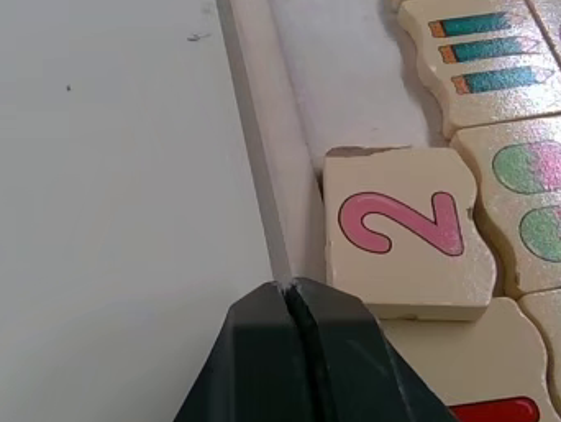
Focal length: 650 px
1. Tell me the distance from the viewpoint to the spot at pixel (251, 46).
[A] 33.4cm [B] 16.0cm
[B]
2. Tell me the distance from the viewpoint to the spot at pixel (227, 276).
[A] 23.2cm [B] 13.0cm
[B]
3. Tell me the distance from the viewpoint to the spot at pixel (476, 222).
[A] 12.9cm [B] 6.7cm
[A]
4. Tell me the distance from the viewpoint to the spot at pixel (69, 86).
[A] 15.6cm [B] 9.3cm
[A]
